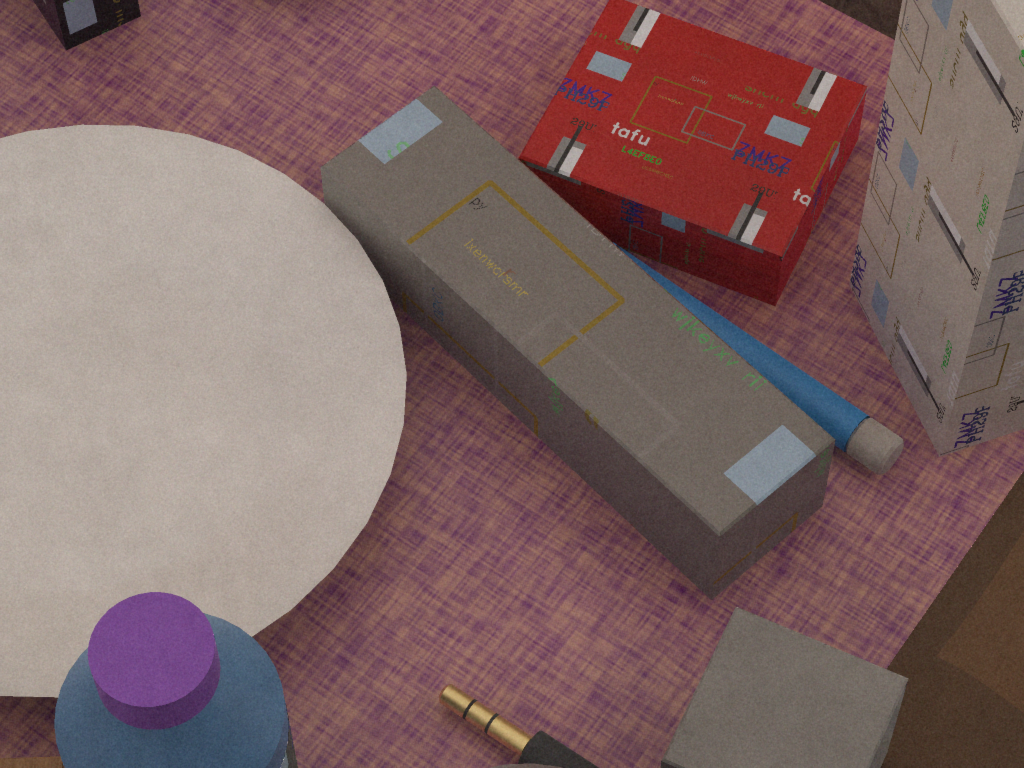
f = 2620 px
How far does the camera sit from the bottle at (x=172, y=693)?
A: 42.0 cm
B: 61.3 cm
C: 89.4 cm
B
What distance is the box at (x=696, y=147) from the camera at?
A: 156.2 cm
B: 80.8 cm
B
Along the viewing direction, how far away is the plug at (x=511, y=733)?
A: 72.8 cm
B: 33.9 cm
A
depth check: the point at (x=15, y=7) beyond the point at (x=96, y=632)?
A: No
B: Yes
B
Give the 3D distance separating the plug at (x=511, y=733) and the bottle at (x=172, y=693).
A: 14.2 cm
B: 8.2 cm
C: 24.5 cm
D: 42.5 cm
A
